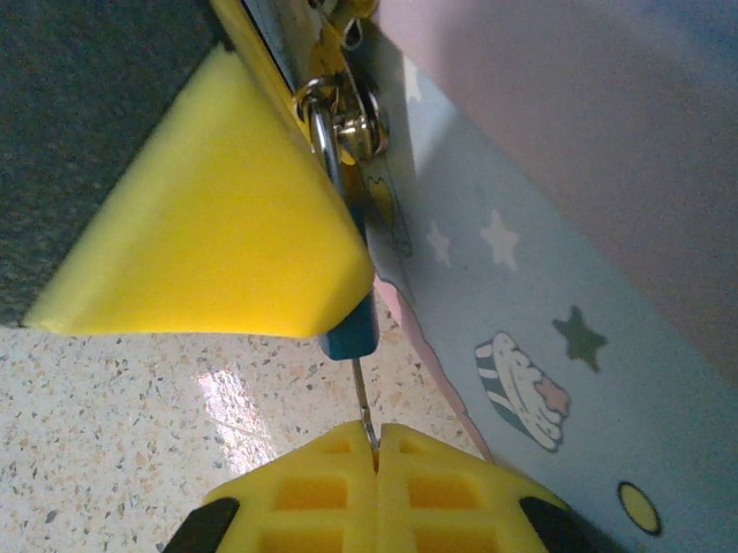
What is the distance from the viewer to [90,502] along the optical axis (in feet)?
0.535

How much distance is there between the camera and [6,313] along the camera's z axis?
4.4 centimetres

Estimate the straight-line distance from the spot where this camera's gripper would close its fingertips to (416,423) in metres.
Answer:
0.053

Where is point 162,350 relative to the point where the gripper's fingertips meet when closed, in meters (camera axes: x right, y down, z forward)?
(-0.083, -0.007, 0.082)

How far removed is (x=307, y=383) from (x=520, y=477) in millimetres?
98

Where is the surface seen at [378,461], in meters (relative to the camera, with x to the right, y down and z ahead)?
(0.001, 0.030, 0.074)

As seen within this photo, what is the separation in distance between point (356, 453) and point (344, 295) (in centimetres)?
3.1

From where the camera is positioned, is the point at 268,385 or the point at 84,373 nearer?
the point at 268,385

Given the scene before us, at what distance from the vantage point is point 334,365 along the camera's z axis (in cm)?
15.6

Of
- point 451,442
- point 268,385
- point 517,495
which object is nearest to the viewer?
point 517,495

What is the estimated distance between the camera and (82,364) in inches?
7.19

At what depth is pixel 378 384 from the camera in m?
0.150

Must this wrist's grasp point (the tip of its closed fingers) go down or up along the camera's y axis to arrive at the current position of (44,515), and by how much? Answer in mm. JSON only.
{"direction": "down", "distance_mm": 53}

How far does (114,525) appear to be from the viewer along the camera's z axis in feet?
0.519

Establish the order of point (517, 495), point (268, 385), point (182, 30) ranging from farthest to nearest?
point (268, 385), point (517, 495), point (182, 30)

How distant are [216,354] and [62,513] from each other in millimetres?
81

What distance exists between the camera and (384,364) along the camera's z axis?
15.1cm

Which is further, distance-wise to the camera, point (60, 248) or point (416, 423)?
point (416, 423)

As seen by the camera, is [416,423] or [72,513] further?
[72,513]

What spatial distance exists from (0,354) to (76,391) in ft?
0.158

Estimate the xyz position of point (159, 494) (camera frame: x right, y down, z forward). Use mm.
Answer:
(-74, 75, 158)

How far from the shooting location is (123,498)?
6.32 inches

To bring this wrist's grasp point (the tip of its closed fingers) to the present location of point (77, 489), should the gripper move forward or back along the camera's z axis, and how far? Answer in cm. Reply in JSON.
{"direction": "forward", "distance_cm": 7.3}

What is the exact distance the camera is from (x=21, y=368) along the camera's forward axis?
0.624 ft

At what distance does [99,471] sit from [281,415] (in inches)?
2.96

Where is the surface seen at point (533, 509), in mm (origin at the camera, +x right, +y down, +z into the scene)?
(22, 31, 60)
